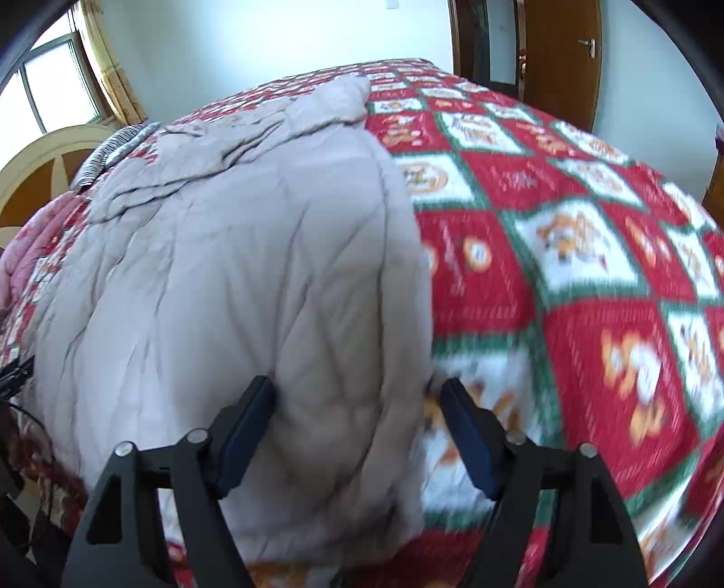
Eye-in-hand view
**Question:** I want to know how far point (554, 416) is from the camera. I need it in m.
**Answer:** Its depth is about 0.085 m.

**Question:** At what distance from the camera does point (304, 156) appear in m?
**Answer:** Approximately 0.199 m.

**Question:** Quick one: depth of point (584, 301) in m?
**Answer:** Close to 0.099 m.

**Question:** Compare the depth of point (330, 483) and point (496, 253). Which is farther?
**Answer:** Looks like point (496, 253).

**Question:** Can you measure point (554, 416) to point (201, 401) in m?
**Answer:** 0.149 m

